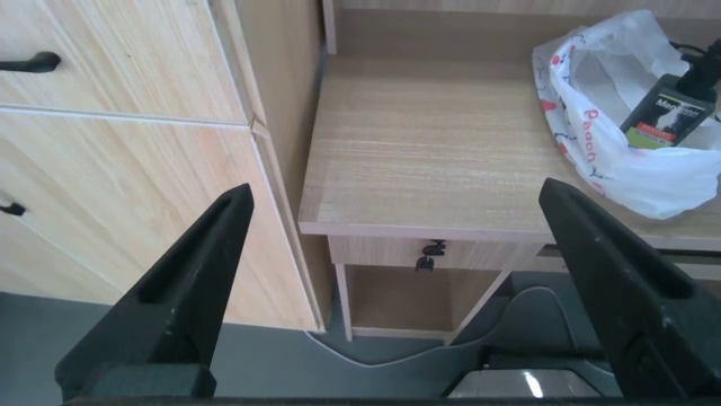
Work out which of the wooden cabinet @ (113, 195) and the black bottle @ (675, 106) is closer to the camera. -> black bottle
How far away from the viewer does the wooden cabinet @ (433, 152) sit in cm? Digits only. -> 49.9
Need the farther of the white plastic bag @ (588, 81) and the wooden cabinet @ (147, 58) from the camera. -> white plastic bag
